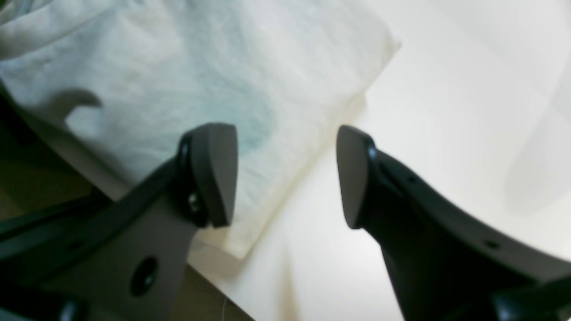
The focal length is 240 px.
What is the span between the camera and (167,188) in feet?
0.240

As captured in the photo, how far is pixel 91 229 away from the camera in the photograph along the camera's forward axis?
2.25 inches

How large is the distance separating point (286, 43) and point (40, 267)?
0.193 metres

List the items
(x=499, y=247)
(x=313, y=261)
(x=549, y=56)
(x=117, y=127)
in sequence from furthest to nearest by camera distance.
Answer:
(x=549, y=56) → (x=313, y=261) → (x=117, y=127) → (x=499, y=247)

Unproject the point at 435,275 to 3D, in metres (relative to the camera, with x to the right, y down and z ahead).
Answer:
(0.037, 0.029, 0.061)

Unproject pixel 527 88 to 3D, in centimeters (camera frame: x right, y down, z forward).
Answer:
(28.2, -8.5, 28.1)

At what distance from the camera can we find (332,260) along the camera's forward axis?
0.219 m

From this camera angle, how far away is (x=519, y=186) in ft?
0.928

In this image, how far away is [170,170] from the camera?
8.2 cm

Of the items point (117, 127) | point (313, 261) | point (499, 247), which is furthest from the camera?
point (313, 261)

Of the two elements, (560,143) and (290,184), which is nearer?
(290,184)

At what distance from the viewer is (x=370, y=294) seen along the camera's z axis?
0.759 feet

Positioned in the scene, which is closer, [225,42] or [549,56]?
[225,42]

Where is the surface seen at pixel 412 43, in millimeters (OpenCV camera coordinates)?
(123, -115, 236)

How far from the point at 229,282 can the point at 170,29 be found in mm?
197

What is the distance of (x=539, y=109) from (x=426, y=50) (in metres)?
0.178

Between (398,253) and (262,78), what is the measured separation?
0.155m

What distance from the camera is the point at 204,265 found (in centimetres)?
18.9

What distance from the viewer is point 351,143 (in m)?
0.094

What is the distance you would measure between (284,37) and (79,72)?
144 mm

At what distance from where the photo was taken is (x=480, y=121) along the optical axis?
0.263 m

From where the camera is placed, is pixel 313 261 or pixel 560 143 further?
pixel 560 143

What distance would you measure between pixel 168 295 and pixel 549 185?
42.6cm
